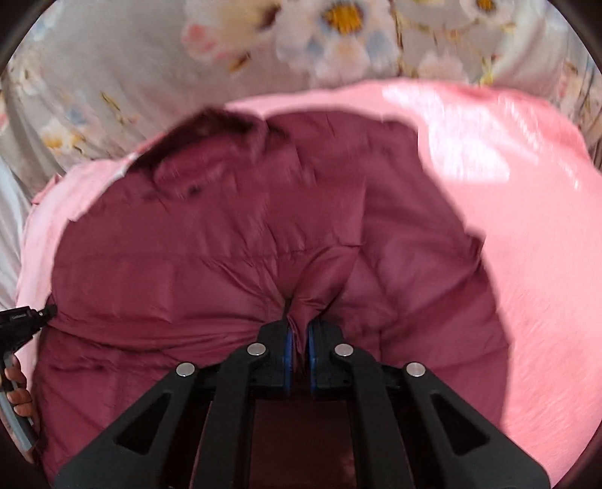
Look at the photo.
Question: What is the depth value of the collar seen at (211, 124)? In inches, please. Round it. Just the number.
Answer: 11

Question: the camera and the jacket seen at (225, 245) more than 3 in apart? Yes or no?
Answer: yes

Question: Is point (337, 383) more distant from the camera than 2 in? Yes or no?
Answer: yes

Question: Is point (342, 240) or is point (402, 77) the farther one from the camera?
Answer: point (402, 77)

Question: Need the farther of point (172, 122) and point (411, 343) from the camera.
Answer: point (172, 122)

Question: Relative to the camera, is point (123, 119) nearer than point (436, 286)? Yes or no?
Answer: no

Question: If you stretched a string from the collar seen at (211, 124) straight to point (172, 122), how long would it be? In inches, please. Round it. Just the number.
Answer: 8

